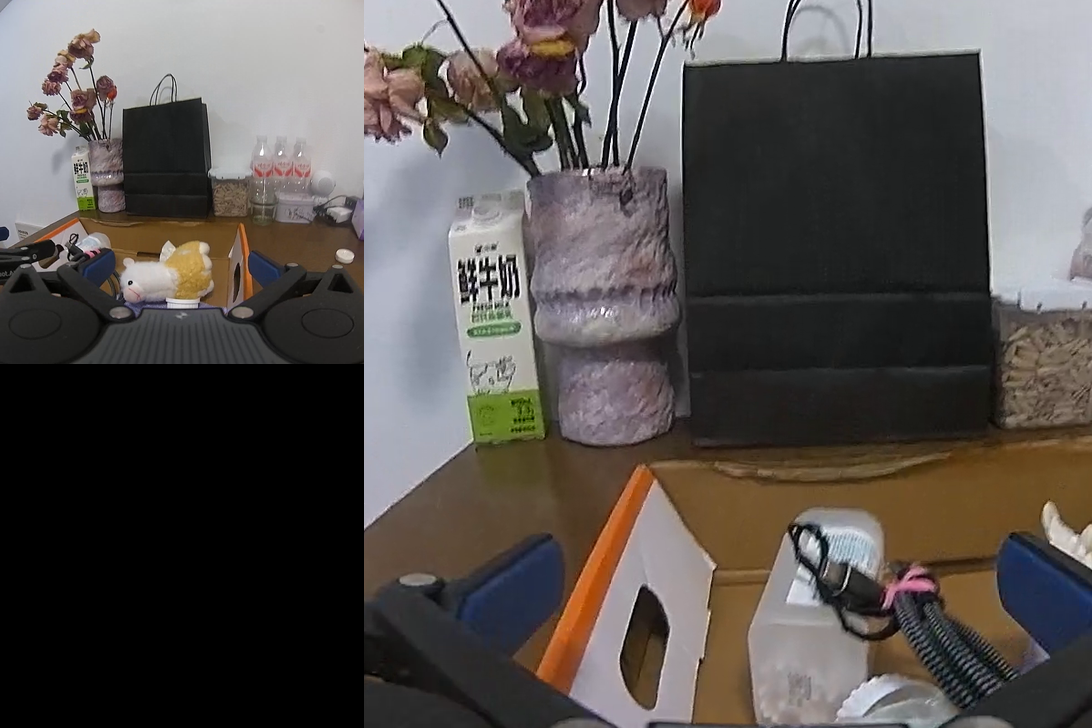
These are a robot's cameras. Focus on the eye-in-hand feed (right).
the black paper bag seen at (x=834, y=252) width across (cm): 25.1
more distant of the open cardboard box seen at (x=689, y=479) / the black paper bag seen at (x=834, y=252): black paper bag
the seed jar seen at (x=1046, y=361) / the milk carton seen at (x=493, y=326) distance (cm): 49.8
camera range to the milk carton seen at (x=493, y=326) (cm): 58.8
